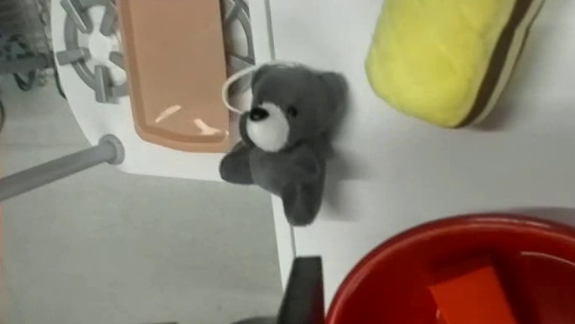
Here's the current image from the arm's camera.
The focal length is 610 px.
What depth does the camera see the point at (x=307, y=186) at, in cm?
25.8 cm

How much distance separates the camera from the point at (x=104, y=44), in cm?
82.8 cm

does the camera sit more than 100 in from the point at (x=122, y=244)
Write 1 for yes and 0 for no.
0

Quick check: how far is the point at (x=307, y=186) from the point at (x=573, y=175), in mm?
108 mm

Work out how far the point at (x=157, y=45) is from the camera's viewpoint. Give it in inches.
30.4 in

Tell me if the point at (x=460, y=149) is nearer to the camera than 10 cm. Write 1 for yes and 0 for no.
0

